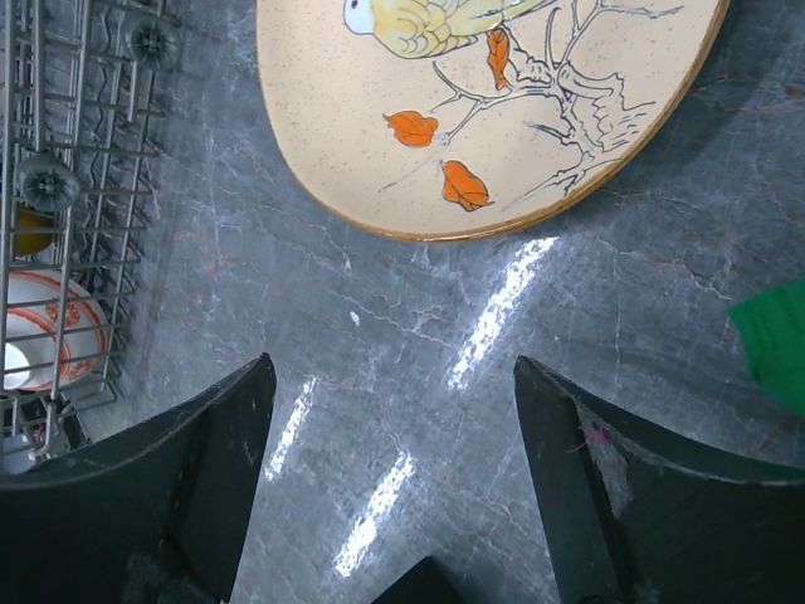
required lateral move for the green cloth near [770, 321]: Right.
